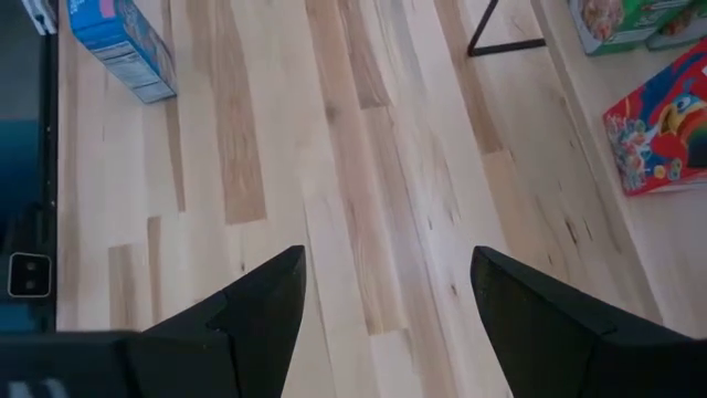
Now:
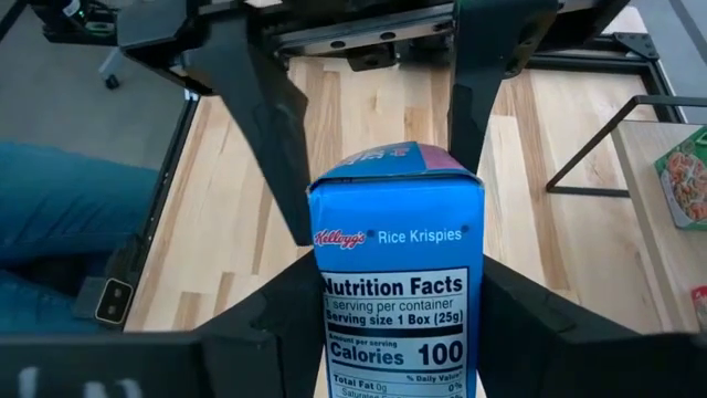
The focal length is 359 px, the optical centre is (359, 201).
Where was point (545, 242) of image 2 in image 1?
[473, 108]
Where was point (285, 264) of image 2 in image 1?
[214, 193]
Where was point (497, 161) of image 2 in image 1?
[412, 31]
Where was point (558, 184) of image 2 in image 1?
[478, 44]
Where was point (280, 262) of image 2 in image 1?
[205, 192]
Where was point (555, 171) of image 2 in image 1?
[473, 31]
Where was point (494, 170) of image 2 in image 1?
[411, 43]
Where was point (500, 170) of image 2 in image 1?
[417, 42]
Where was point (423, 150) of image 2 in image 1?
moved
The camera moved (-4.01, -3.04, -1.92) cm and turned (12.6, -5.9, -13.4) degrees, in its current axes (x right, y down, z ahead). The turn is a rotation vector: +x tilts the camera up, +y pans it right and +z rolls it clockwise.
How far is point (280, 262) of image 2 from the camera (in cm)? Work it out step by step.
Same point in image 1: (205, 192)
Lens distortion: small
With the camera's turn undone = (205, 192) rotated by (-12.6, 5.9, 13.4) degrees = (243, 239)
Disparity in x = 243 - 280 = -37 px
Pixels from centre = 243 - 359 = -116 px
Depth = (focal length · move right - pixels from centre · move ahead) / disparity = (359 · (-4.01) - (-116) · (-1.92)) / (-37) = (-1439.59 - 222.72) / (-37) = -1662.31 / (-37) = 44.9 cm
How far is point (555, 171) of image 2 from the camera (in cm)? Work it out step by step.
Same point in image 1: (473, 31)
Lens distortion: small
With the camera's turn undone = (473, 31) rotated by (-12.6, 5.9, 13.4) degrees = (533, 148)
Disparity in y = 148 - 171 = -23 px
Pixels from centre = 148 - 201 = -53 px
Depth = (focal length · move down - pixels from centre · move ahead) / disparity = (359 · (-3.04) - (-53) · (-1.92)) / (-23) = (-1091.36 - 101.76) / (-23) = -1193.12 / (-23) = 51.9 cm
